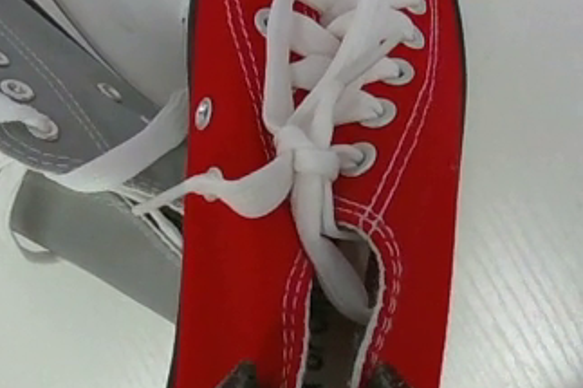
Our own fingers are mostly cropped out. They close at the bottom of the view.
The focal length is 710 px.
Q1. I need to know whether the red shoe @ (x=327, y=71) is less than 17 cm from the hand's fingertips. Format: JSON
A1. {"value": true}

